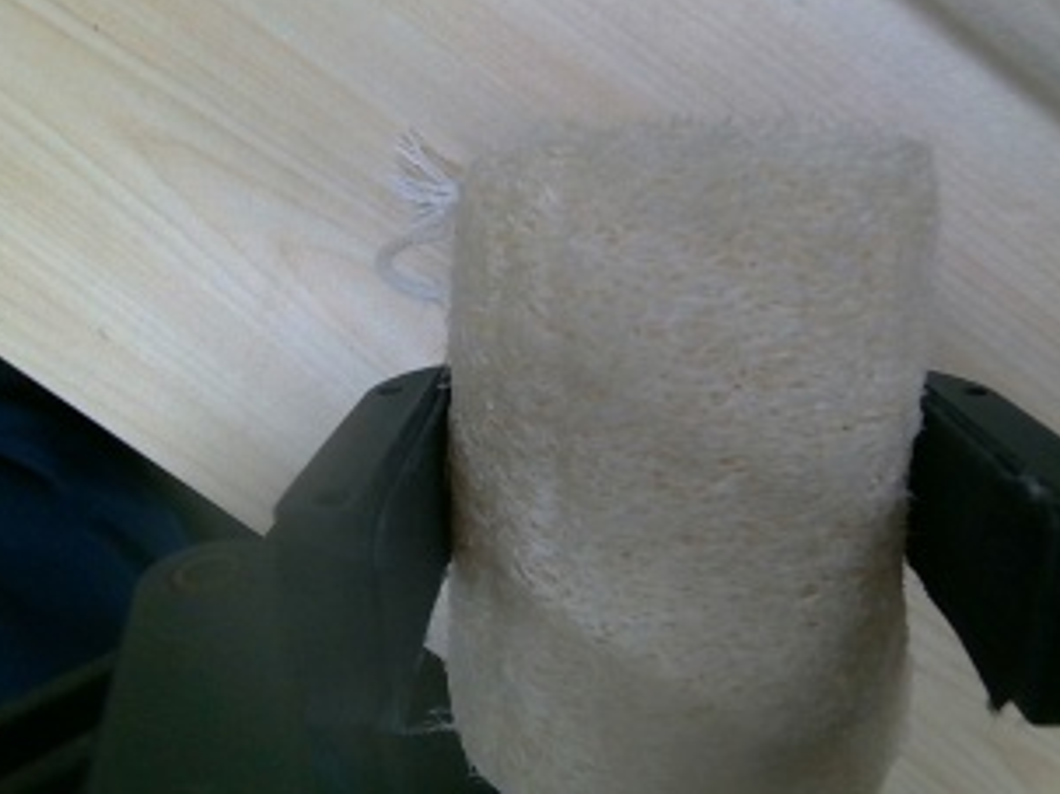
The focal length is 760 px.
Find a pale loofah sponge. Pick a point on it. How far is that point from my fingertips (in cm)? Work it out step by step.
Where the fingertips would meet: pixel (664, 418), depth: about 11.2 cm
Pale loofah sponge: pixel (690, 281), depth: about 7.1 cm
Forward = object depth - fingertip depth = 7.1 - 11.2 = -4.1 cm
Right of the fingertips: about -0.1 cm
Down from the fingertips: about -1.5 cm
Straight-line distance = sqrt(forward^2 + right^2 + down^2) = sqrt((-4.1)^2 + (-0.1)^2 + (-1.5)^2) = 4.4 cm
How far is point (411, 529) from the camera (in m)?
0.08
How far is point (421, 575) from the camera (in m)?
0.08
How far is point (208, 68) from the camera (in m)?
0.16
